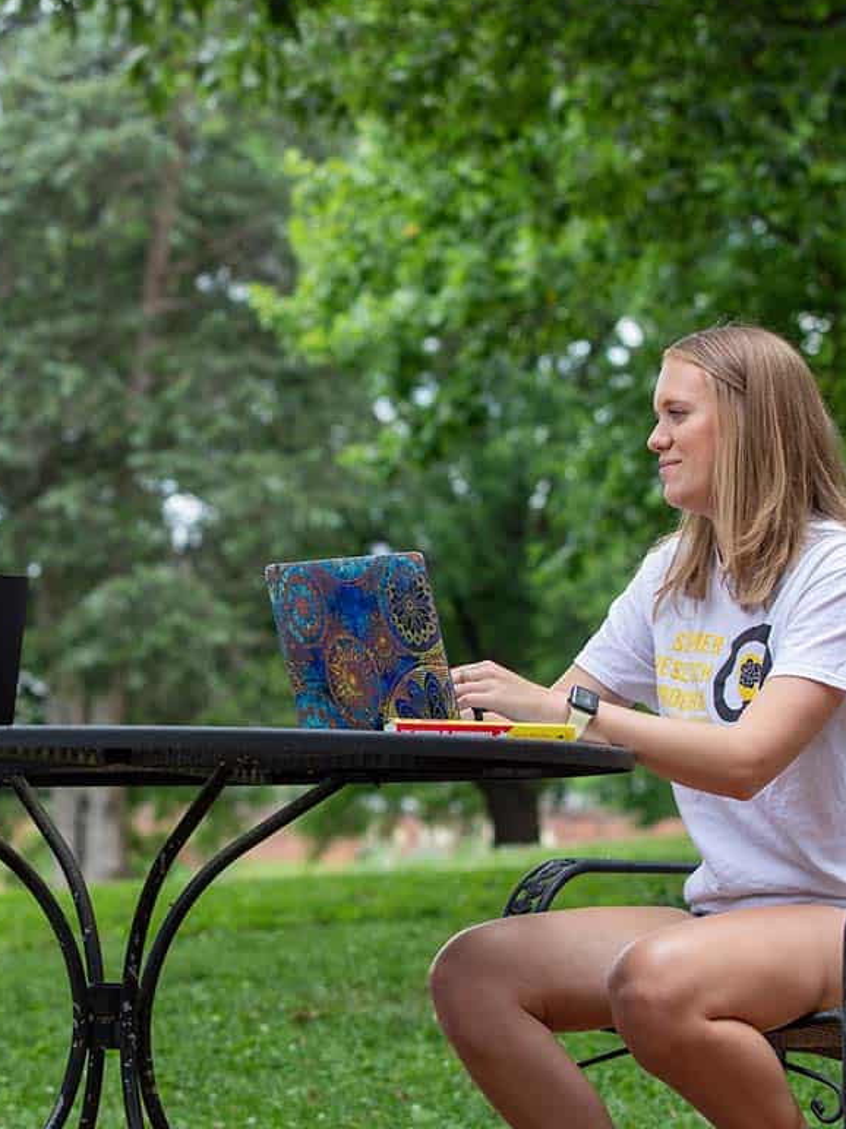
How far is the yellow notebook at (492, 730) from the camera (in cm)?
292.0
